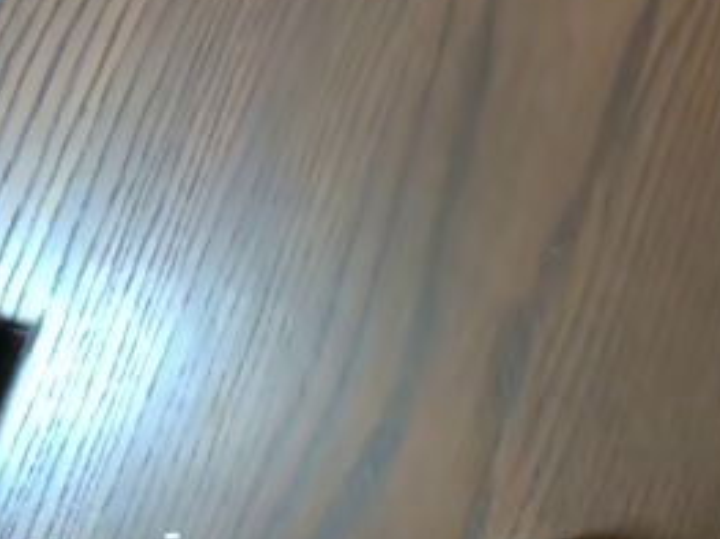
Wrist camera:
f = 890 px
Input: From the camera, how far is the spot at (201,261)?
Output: ~32.2 cm
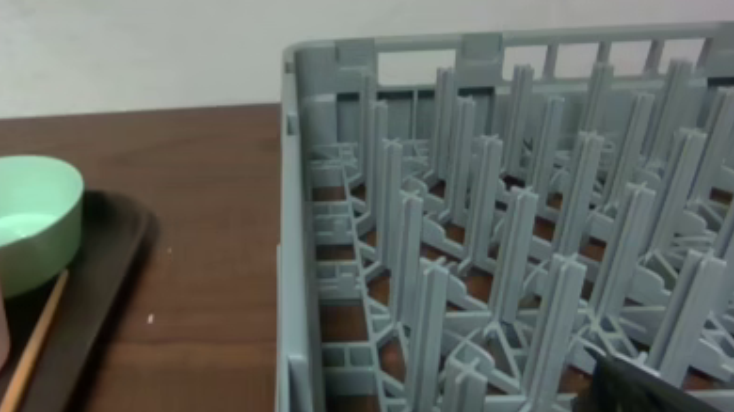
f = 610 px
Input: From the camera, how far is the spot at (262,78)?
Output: ~59.9 cm
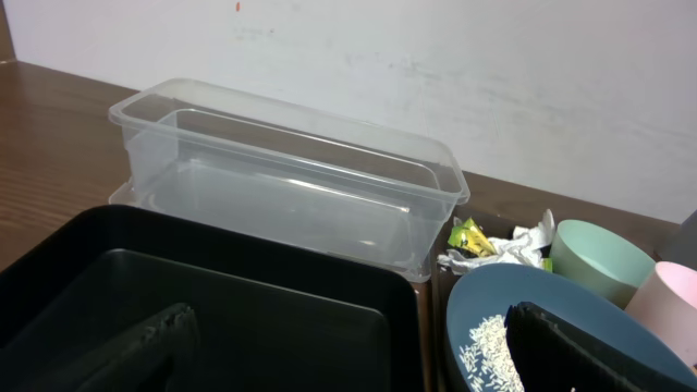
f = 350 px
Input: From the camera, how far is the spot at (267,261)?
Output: ~29.8 cm
